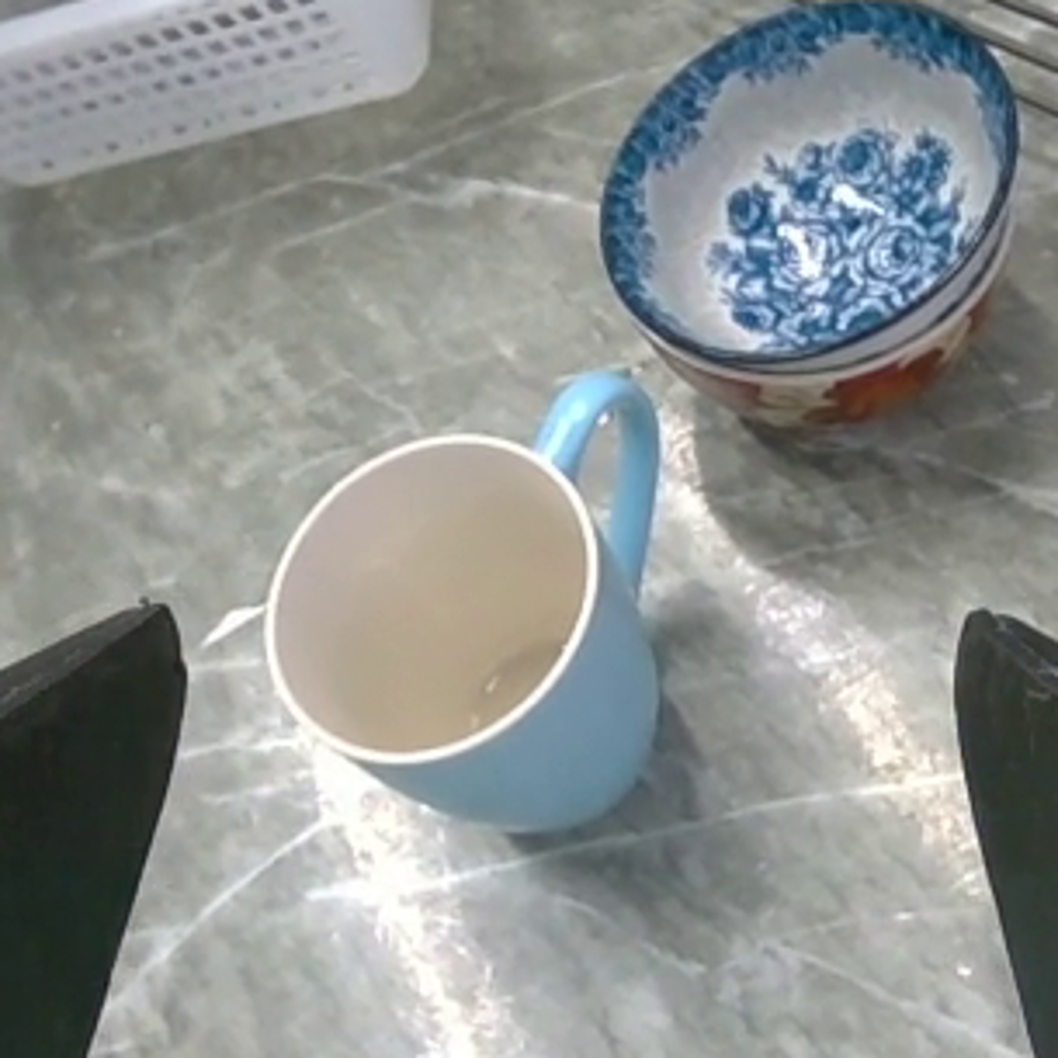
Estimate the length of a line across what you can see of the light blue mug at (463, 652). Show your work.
True size ≈ 9.2 cm
Endpoints: (463, 435), (463, 816)
Apparent size = 816 - 435 = 381 px
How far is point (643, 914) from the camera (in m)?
0.370
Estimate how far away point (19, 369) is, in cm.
53.7
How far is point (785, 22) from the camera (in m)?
0.400
